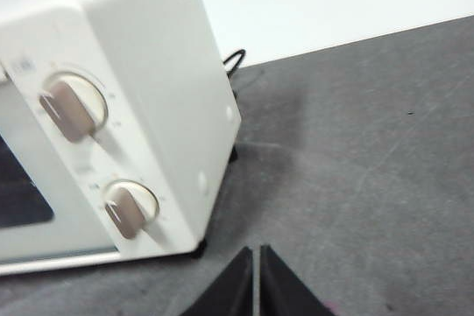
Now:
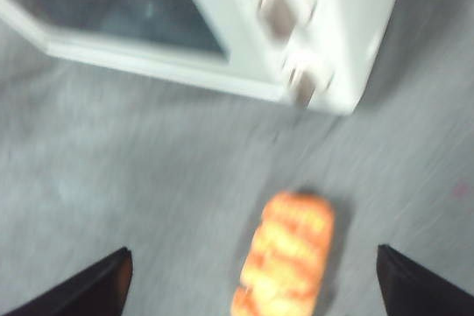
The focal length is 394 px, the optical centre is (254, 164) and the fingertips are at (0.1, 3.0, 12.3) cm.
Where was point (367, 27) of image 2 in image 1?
[191, 159]
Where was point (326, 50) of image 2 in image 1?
[134, 159]
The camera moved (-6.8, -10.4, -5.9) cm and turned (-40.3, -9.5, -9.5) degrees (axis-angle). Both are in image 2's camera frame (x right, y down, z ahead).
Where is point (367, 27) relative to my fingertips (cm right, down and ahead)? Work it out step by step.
Same point in image 1: (191, 159)
Lens distortion: small
Without the rotation = (191, 159) rotated by (40.3, 9.5, 9.5) degrees = (281, -185)
Shift in y = -185 - 27 = -212 px
Pixels from centre = -185 - 164 = -349 px
Depth = (focal length * move down - pixels from centre * move ahead) / shift = (394 * (-10.4) - (-349) * (-5.9)) / (-212) = (-4097.6 - 2059.1) / (-212) = -6156.7 / (-212) = 29.0 cm
Right of the camera = (x - centre x) * depth / focal length = (367 - 254) * 29.0 / 394 = 8.3 cm
Down from the camera = (y - centre y) * depth / focal length = (27 - 164) * 29.0 / 394 = -10.1 cm
From the fingertips = (right, down, depth) - fingertips = (8.3, -10.1, 29.0) - (0.1, 3.0, 12.3) = (8.2, -13.1, 16.7) cm
Would the fingertips close on that exact spot? no
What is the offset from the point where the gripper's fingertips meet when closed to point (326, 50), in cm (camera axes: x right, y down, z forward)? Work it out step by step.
Same point in image 1: (134, 159)
Lens distortion: small
Without the rotation = (134, 159) rotated by (40.3, 9.5, 9.5) degrees = (209, -194)
Shift in y = -194 - 50 = -244 px
Pixels from centre = -194 - 164 = -358 px
Depth = (focal length * move down - pixels from centre * move ahead) / shift = (394 * (-10.4) - (-358) * (-5.9)) / (-244) = (-4097.6 - 2112.2) / (-244) = -6209.8 / (-244) = 25.4 cm
Right of the camera = (x - centre x) * depth / focal length = (326 - 254) * 25.4 / 394 = 4.6 cm
Down from the camera = (y - centre y) * depth / focal length = (50 - 164) * 25.4 / 394 = -7.3 cm
From the fingertips = (right, down, depth) - fingertips = (4.6, -7.3, 25.4) - (0.1, 3.0, 12.3) = (4.5, -10.3, 13.1) cm
Would the fingertips close on that exact spot? no
